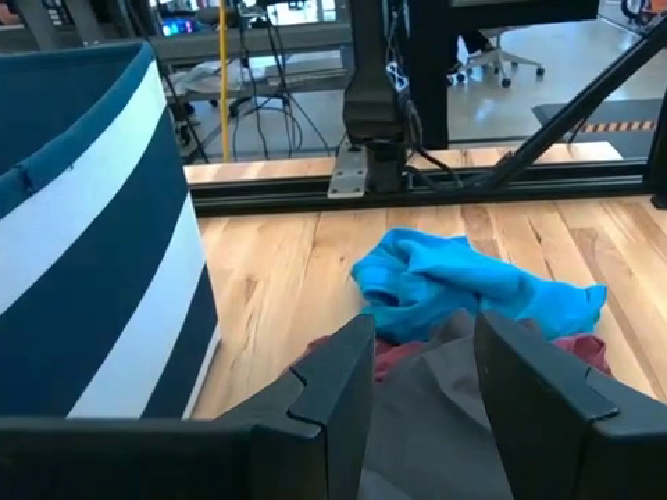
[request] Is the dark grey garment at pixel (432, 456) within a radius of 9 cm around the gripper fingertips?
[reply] No.
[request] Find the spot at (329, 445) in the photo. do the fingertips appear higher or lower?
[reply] Higher.
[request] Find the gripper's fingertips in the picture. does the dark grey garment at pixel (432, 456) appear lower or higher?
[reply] Lower.
